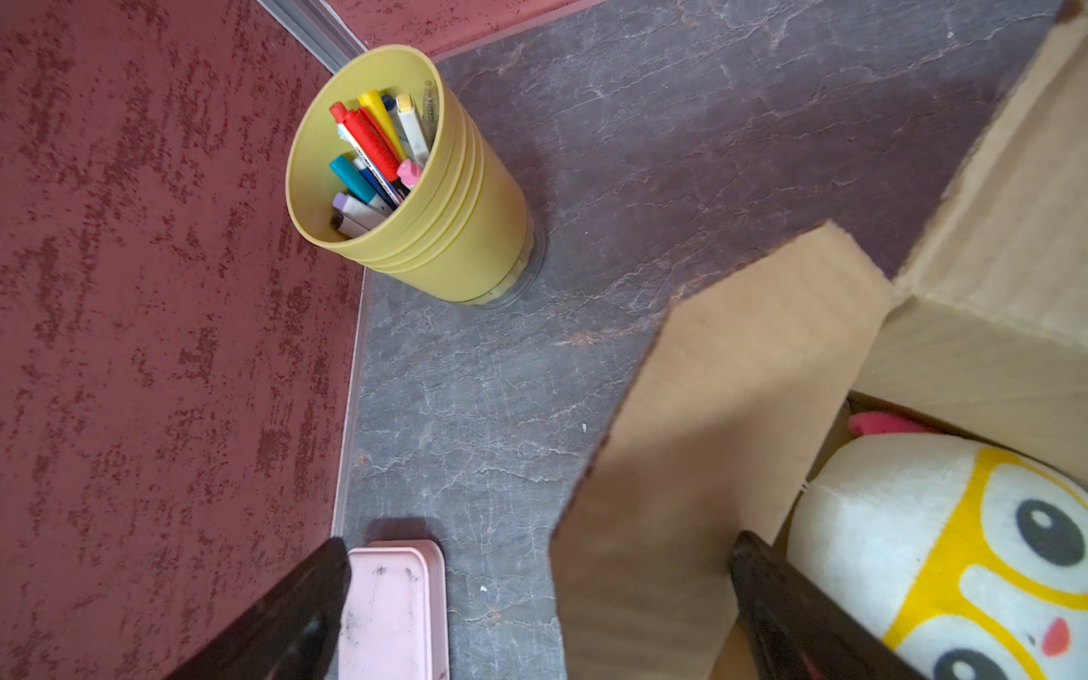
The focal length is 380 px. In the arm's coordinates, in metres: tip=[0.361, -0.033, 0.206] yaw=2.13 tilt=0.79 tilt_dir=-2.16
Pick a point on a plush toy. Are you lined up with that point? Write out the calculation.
Plush toy: pixel (938, 532)
Going straight down, the gripper lands at: (642, 479)
Gap right in the picture ~ 0.121 m
Gap up in the picture ~ -0.006 m
Picture right, in the arm's axes = (cos(yaw), sin(yaw)) = (cos(2.13), sin(2.13)) = (-0.531, 0.848)
Picture up, in the arm's axes = (-sin(yaw), cos(yaw)) = (-0.848, -0.531)
Move = gap right * picture right + gap up * picture up = 0.121 * (-0.531, 0.848) + (-0.006) * (-0.848, -0.531) = (-0.059, 0.106) m
Goal = tip + move = (0.361, -0.033) + (-0.059, 0.106) = (0.302, 0.073) m
Distance to move = sqrt((-0.059)**2 + 0.106**2) = 0.121 m
Lined up (within 0.02 m)? 0.121 >= 0.02, so no
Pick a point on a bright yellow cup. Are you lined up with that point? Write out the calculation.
Bright yellow cup: pixel (455, 242)
Going straight down, the gripper lands at: (642, 479)
Gap right in the picture ~ -0.087 m
Gap up in the picture ~ 0.135 m
Picture right, in the arm's axes = (cos(yaw), sin(yaw)) = (cos(2.13), sin(2.13)) = (-0.531, 0.848)
Picture up, in the arm's axes = (-sin(yaw), cos(yaw)) = (-0.848, -0.531)
Move = gap right * picture right + gap up * picture up = -0.087 * (-0.531, 0.848) + 0.135 * (-0.848, -0.531) = (-0.068, -0.145) m
Goal = tip + move = (0.361, -0.033) + (-0.068, -0.145) = (0.293, -0.178) m
Distance to move = sqrt((-0.068)**2 + (-0.145)**2) = 0.160 m
Lined up (within 0.02 m)? 0.160 >= 0.02, so no
